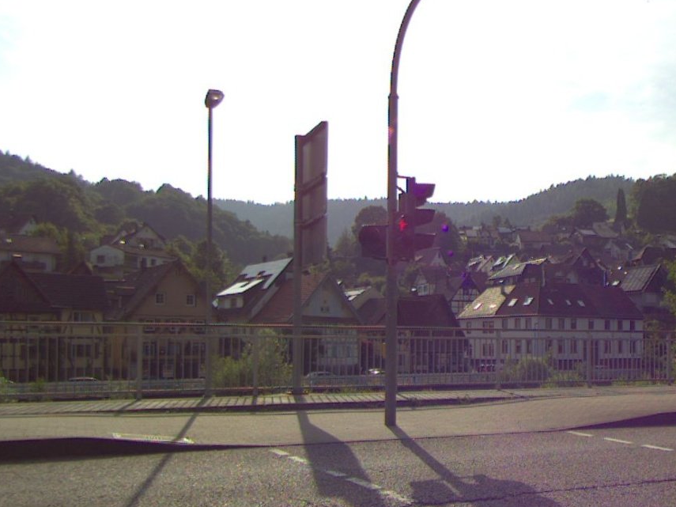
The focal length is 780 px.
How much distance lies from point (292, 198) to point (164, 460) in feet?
23.9

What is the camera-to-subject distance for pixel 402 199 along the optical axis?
37.8 feet

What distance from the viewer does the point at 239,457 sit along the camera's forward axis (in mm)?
8187

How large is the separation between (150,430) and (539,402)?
244 inches

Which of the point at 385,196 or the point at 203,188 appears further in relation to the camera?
the point at 203,188

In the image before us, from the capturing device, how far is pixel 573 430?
9.95m

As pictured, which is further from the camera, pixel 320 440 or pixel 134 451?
pixel 320 440

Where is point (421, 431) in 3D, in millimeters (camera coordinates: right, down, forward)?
(1068, 2213, 9968)

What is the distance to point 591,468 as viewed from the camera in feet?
23.9

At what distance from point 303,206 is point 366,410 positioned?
4.38 m

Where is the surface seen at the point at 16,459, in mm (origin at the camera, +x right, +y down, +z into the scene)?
(-3133, 1990, 8327)

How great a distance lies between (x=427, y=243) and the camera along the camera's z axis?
11.6m

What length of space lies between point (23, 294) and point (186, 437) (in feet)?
219

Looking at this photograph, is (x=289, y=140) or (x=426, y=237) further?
(x=289, y=140)

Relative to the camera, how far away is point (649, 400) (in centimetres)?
1206

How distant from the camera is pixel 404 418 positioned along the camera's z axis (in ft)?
36.1

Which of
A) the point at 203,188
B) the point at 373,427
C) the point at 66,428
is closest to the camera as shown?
the point at 66,428

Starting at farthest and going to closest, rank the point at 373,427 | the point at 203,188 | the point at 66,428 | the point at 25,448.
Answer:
the point at 203,188 → the point at 373,427 → the point at 66,428 → the point at 25,448

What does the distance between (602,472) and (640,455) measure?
3.82ft

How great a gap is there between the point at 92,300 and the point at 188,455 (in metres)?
68.1

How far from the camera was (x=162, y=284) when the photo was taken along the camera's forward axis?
3093 inches

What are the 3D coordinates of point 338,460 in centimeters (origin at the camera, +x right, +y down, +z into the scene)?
(0, 204, 800)

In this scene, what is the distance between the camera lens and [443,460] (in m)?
7.84
